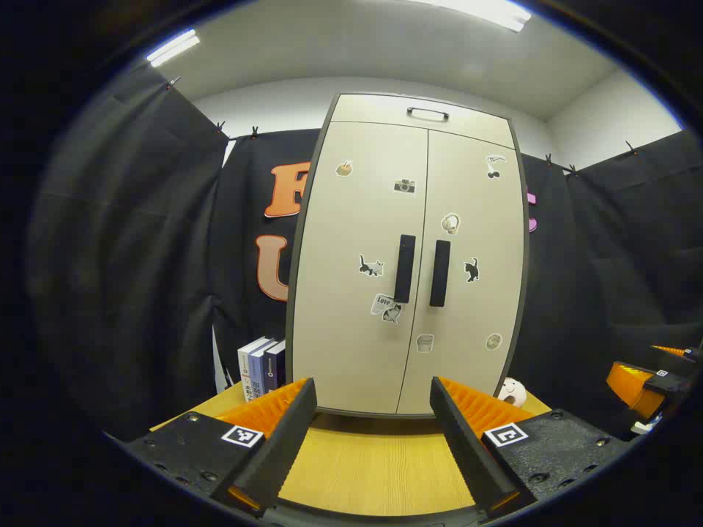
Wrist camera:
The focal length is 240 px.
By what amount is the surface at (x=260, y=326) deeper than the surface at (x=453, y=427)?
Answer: About 914 mm
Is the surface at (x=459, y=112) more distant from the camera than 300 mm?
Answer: Yes
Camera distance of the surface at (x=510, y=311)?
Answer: About 436 mm
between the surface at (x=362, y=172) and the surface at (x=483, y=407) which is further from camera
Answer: The surface at (x=362, y=172)
